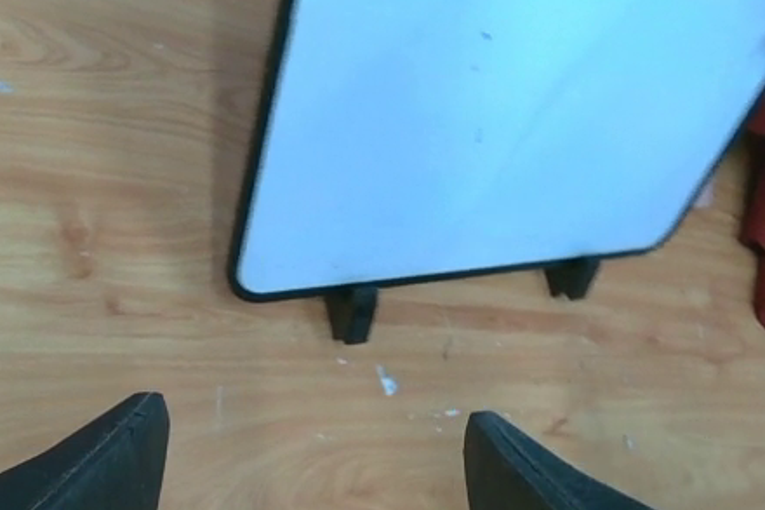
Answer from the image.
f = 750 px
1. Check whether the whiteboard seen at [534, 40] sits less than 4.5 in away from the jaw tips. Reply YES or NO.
NO
